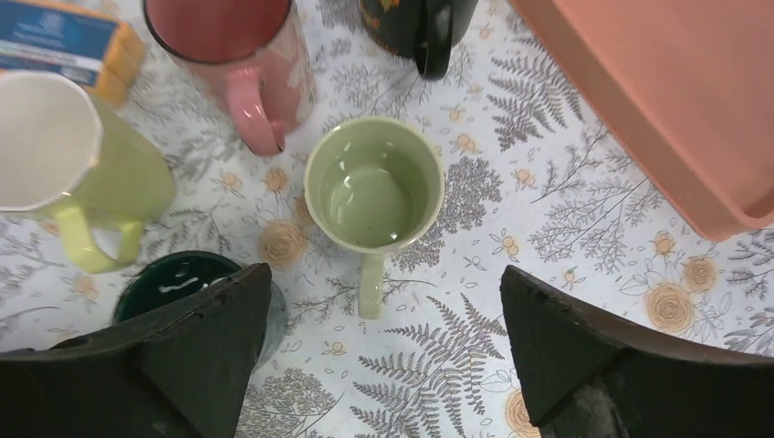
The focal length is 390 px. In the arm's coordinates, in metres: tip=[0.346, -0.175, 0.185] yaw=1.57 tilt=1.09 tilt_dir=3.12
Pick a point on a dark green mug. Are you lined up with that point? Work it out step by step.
Dark green mug: at (414, 27)
Spot straight below the gripper: (378, 286)
Gap right in the picture ~ 0.026 m
Gap up in the picture ~ 0.201 m
Picture right, in the arm's axes = (cos(yaw), sin(yaw)) = (cos(1.57), sin(1.57)) = (0.001, 1.000)
Picture up, in the arm's axes = (-sin(yaw), cos(yaw)) = (-1.000, 0.001)
Move = gap right * picture right + gap up * picture up = 0.026 * (0.001, 1.000) + 0.201 * (-1.000, 0.001) = (-0.201, 0.026) m
New position = tip + move = (0.346, -0.175) + (-0.201, 0.026) = (0.145, -0.149) m
Length of the move = sqrt((-0.201)**2 + 0.026**2) = 0.203 m
Lined up (within 0.02 m)? 0.203 >= 0.02, so no
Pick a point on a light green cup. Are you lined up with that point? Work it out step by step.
Light green cup: at (374, 169)
Spot straight below the gripper: (378, 286)
Gap right in the picture ~ -0.003 m
Gap up in the picture ~ 0.100 m
Picture right, in the arm's axes = (cos(yaw), sin(yaw)) = (cos(1.57), sin(1.57)) = (0.001, 1.000)
Picture up, in the arm's axes = (-sin(yaw), cos(yaw)) = (-1.000, 0.001)
Move = gap right * picture right + gap up * picture up = -0.003 * (0.001, 1.000) + 0.100 * (-1.000, 0.001) = (-0.100, -0.003) m
New position = tip + move = (0.346, -0.175) + (-0.100, -0.003) = (0.246, -0.178) m
Length of the move = sqrt((-0.100)**2 + (-0.003)**2) = 0.100 m
Lined up (within 0.02 m)? 0.100 >= 0.02, so no
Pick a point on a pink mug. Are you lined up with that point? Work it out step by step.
Pink mug: at (235, 38)
Spot straight below the gripper: (378, 286)
Gap right in the picture ~ -0.101 m
Gap up in the picture ~ 0.167 m
Picture right, in the arm's axes = (cos(yaw), sin(yaw)) = (cos(1.57), sin(1.57)) = (0.001, 1.000)
Picture up, in the arm's axes = (-sin(yaw), cos(yaw)) = (-1.000, 0.001)
Move = gap right * picture right + gap up * picture up = -0.101 * (0.001, 1.000) + 0.167 * (-1.000, 0.001) = (-0.167, -0.101) m
New position = tip + move = (0.346, -0.175) + (-0.167, -0.101) = (0.179, -0.276) m
Length of the move = sqrt((-0.167)**2 + (-0.101)**2) = 0.195 m
Lined up (within 0.02 m)? 0.195 >= 0.02, so no
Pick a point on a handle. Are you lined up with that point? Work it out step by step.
Handle: at (262, 132)
Spot straight below the gripper: (378, 286)
Gap right in the picture ~ -0.070 m
Gap up in the picture ~ 0.088 m
Picture right, in the arm's axes = (cos(yaw), sin(yaw)) = (cos(1.57), sin(1.57)) = (0.001, 1.000)
Picture up, in the arm's axes = (-sin(yaw), cos(yaw)) = (-1.000, 0.001)
Move = gap right * picture right + gap up * picture up = -0.070 * (0.001, 1.000) + 0.088 * (-1.000, 0.001) = (-0.088, -0.070) m
New position = tip + move = (0.346, -0.175) + (-0.088, -0.070) = (0.258, -0.245) m
Length of the move = sqrt((-0.088)**2 + (-0.070)**2) = 0.112 m
Lined up (within 0.02 m)? 0.112 >= 0.02, so no
